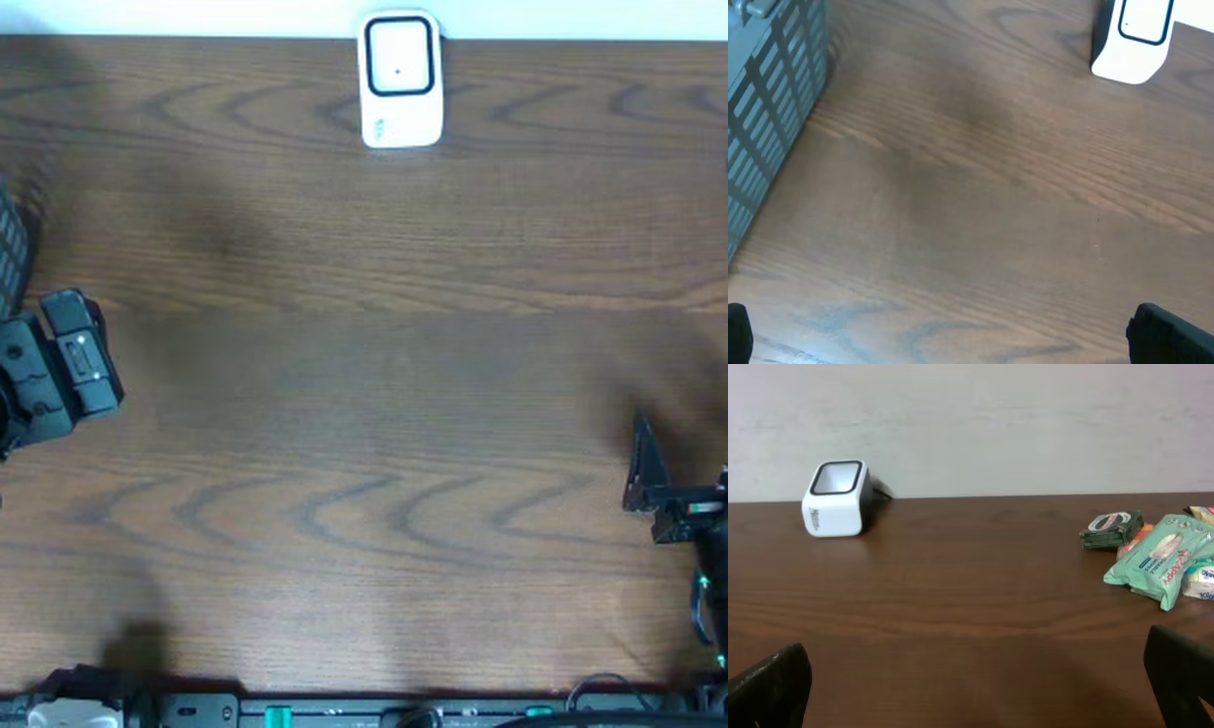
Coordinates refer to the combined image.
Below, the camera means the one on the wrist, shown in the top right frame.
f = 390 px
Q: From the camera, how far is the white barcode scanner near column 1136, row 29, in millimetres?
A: ~558 mm.
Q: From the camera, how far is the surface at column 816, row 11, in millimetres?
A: ~336 mm.
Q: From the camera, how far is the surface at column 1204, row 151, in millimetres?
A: ~613 mm.
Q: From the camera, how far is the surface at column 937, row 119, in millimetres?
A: ~532 mm.
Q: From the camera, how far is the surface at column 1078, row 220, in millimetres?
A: ~536 mm.
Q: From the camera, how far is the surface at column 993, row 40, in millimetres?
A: ~588 mm.
